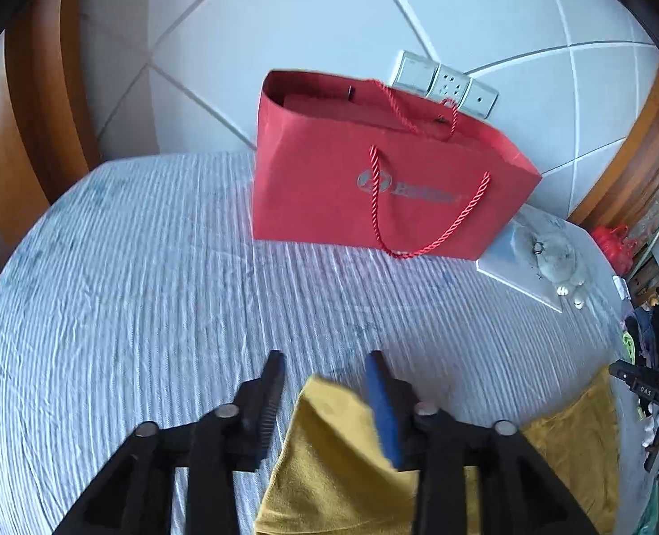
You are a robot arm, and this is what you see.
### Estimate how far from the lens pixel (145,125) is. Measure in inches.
It's 17.0 in away.

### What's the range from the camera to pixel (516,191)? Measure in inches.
Pixel (516,191) sits about 8.8 in away.

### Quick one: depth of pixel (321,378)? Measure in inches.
Around 7.9 in.

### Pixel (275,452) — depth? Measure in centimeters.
About 16.3 cm.

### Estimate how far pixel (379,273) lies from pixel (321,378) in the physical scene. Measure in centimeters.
That's roughly 12.6 cm.

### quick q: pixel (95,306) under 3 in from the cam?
No.

